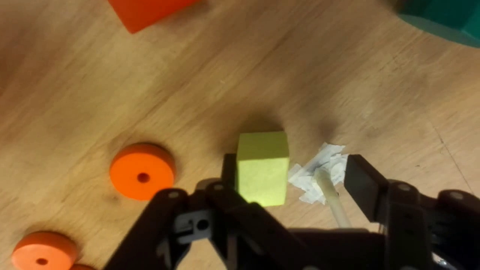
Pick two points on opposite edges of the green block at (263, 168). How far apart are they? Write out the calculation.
Physical span ~ 2.8 cm
Opposite edges: (237, 168), (287, 169)
Apparent span = sqrt((287 - 237)**2 + (169 - 168)**2) = 50 px
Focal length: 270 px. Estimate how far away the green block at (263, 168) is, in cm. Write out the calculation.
Depth = focal length * physical span / apparent span = 270 * 2.8 / 50 = 15.1 cm
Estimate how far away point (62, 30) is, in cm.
12.6
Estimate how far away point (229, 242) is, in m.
0.102
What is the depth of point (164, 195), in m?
0.111
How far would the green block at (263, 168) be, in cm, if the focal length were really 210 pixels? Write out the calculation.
Depth = focal length * physical span / apparent span = 210 * 2.8 / 50 = 11.8 cm
